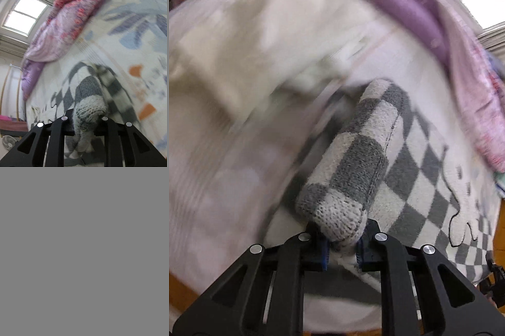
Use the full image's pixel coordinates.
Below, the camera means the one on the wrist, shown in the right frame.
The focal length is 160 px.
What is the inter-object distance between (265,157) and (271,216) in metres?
0.065

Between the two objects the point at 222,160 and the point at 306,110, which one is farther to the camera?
the point at 306,110

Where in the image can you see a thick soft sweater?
(414, 165)

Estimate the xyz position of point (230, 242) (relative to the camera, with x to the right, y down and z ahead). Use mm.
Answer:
(-122, 85, 135)

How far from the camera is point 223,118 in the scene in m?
0.140

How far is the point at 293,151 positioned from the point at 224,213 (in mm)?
107

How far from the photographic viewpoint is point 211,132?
13.4 cm

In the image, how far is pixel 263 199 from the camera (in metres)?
0.156

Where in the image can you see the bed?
[200,155]

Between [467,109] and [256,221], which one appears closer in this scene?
[256,221]

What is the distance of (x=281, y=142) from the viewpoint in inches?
6.55

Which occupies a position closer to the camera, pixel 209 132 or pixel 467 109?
pixel 209 132

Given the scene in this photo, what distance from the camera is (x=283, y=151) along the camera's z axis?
167mm

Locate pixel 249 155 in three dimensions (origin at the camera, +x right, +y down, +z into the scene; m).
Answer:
(-0.094, -0.013, 0.152)

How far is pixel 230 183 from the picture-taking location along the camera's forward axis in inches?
5.58

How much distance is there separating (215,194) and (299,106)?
0.143 meters

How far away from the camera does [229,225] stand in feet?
0.450

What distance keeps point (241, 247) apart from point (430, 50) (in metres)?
0.755

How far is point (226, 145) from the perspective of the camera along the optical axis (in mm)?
142
